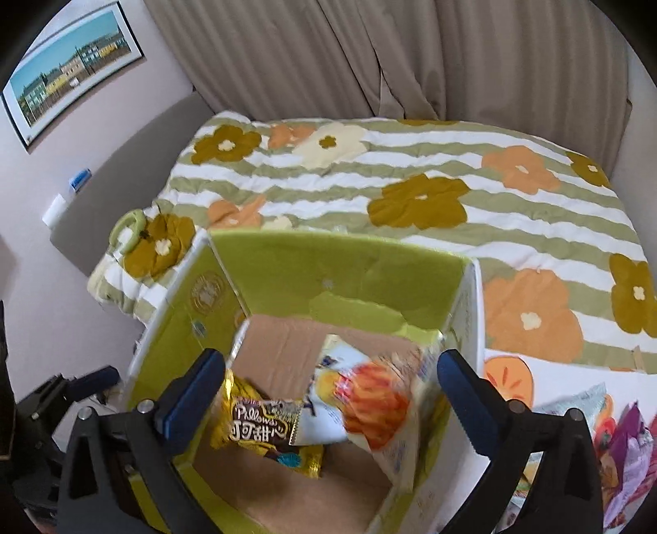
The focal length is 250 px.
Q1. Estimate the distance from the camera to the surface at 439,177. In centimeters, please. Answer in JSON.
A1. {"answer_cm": 61.7}

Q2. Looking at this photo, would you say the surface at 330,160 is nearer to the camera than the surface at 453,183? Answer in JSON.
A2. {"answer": false}

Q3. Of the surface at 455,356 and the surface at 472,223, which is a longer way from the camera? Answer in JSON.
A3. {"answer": "surface at 472,223"}

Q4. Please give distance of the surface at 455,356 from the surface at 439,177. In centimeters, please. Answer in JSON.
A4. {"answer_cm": 66.4}

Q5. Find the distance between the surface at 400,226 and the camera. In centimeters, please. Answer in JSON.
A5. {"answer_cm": 56.6}

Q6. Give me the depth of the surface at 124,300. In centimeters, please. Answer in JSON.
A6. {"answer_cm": 63.6}

